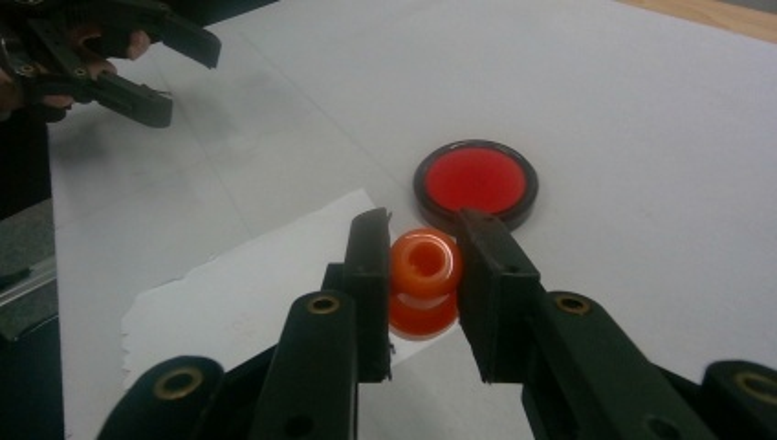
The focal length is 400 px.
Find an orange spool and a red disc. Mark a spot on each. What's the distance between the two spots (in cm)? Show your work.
Orange spool: pixel (424, 279), depth ≈ 9.2 cm
Red disc: pixel (475, 182), depth ≈ 22.4 cm
Gap in the image plane ≈ 5.3 cm
Depth gap = 22.4 - 9.2 = 13.2 cm
Straight-line distance = sqrt(gap in the image plane^2 + depth gap^2) = sqrt(5.3^2 + 13.2^2) = 14.2 cm
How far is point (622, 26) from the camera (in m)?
0.343
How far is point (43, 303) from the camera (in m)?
1.038
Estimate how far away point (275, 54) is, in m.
0.385
